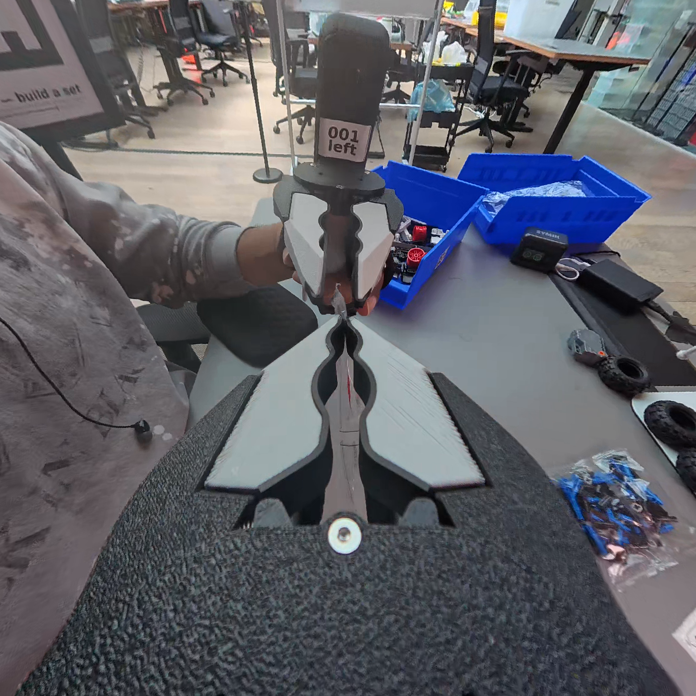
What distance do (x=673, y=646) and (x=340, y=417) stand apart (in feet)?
1.085

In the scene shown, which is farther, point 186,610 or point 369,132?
point 369,132

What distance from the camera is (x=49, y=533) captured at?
0.210 metres

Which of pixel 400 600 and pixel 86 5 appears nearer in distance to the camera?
pixel 400 600

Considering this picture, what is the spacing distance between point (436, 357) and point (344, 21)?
1.115 ft

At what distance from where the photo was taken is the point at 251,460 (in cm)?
6.9

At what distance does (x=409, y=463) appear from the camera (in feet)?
0.224

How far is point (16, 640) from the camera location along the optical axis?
185 mm

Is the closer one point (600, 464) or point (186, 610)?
point (186, 610)

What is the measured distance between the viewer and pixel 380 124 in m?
3.401

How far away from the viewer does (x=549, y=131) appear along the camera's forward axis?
11.529 feet

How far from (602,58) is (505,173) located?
2.886 meters

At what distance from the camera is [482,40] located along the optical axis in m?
2.536

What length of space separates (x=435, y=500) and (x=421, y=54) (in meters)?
3.020

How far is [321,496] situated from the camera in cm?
28.9

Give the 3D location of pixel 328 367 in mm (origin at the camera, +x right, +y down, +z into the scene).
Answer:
(-7, 7, 100)

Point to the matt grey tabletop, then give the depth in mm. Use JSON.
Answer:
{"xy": [471, 320], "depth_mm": 462}

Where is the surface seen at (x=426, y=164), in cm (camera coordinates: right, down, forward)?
(71.1, -165.7, 263.5)
